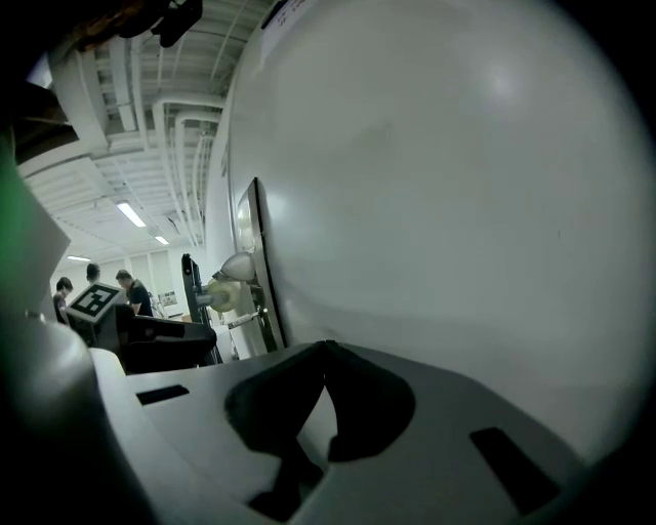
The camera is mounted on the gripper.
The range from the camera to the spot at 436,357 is 7cm.
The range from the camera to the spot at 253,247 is 20cm.
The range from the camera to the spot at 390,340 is 9cm.
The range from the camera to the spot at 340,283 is 12cm.
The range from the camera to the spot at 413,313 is 8cm.
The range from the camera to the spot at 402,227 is 8cm.
